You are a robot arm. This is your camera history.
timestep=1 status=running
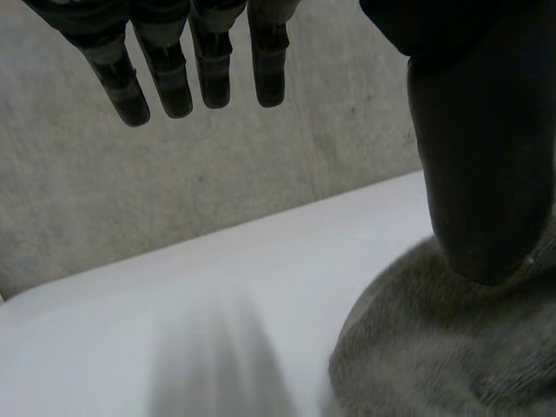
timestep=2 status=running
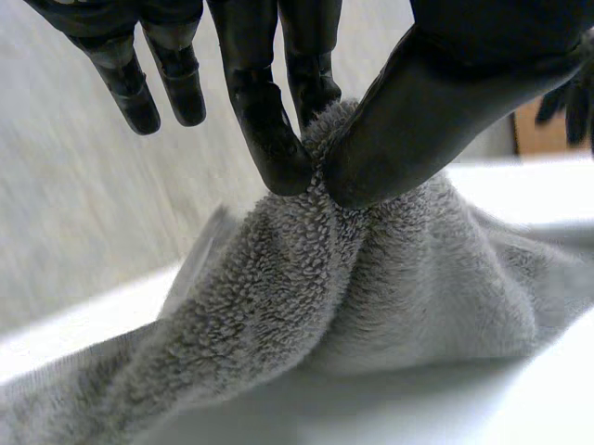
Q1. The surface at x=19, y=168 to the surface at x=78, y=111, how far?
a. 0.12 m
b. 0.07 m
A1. a.

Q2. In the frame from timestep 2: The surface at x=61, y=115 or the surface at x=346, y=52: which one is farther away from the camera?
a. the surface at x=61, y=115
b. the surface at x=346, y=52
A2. b.

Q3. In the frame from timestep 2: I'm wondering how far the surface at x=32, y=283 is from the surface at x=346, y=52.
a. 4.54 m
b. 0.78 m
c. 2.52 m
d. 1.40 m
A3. b.

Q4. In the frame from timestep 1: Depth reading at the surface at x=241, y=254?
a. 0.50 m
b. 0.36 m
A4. a.

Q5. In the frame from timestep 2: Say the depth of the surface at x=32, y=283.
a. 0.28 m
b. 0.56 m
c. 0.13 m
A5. b.

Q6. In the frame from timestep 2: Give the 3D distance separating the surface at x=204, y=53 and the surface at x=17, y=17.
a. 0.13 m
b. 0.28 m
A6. b.

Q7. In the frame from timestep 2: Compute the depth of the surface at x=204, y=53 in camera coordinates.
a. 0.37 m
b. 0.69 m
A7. b.

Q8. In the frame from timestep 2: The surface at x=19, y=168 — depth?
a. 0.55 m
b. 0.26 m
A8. a.

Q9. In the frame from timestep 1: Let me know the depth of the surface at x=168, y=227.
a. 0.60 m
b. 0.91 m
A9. a.

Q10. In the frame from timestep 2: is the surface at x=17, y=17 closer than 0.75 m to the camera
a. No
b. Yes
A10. b.

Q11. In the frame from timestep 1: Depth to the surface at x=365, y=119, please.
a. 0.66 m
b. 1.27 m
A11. a.

